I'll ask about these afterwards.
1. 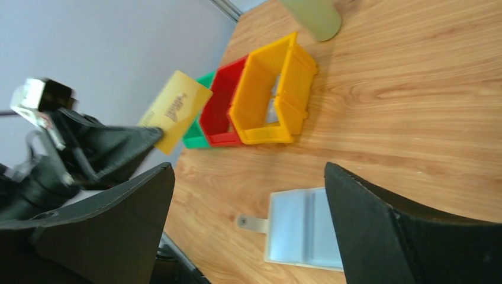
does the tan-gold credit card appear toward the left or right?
Left
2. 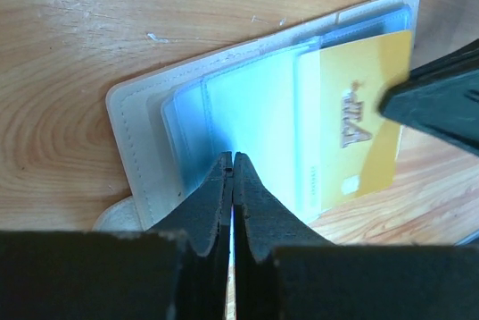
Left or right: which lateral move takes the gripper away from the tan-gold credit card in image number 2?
Left
